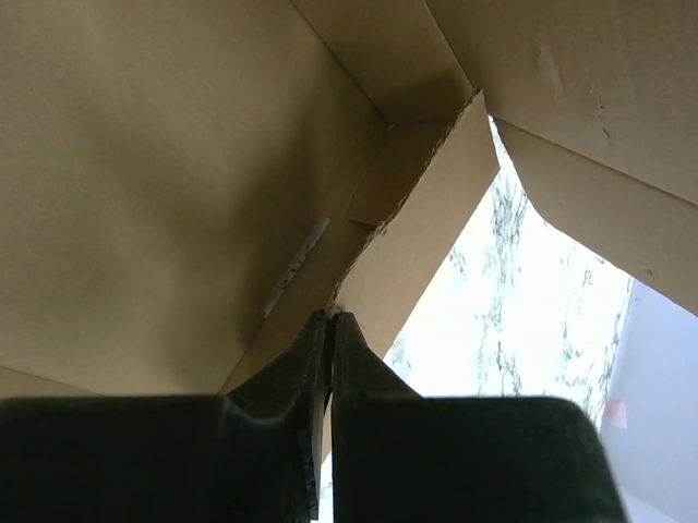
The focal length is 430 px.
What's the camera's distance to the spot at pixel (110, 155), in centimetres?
15.6
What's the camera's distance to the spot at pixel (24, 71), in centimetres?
13.6
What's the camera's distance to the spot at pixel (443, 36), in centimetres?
14.6
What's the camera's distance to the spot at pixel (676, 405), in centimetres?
48.9
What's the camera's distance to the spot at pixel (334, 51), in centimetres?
19.2
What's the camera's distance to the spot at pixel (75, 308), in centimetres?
17.0
